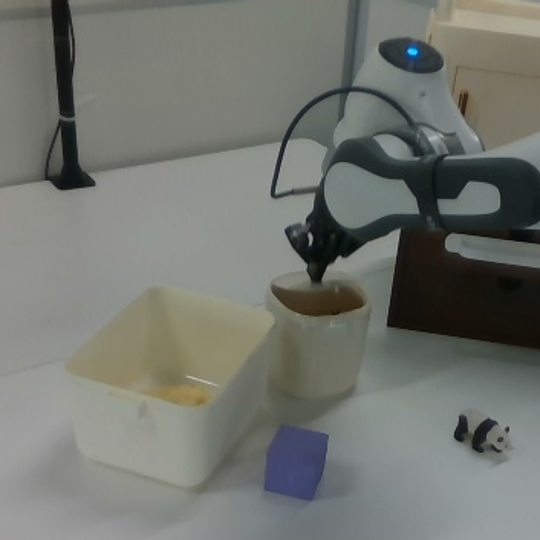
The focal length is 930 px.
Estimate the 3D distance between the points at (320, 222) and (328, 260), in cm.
8.6
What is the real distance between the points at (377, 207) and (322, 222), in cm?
24.0
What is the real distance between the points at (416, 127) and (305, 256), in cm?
27.2
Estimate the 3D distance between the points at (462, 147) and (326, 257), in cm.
30.2
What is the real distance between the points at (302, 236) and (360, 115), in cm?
20.3
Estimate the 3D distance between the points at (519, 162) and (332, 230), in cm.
38.9
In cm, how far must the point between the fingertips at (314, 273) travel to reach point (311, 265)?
2.8
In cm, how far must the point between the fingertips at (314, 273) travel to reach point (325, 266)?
2.9
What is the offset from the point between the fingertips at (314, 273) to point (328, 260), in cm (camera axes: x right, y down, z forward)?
1.8, -1.2, -3.5
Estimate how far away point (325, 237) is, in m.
1.141
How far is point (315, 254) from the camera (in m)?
1.175
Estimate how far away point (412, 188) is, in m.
0.845
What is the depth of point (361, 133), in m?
0.983
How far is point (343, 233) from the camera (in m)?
1.150
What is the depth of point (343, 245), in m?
1.163
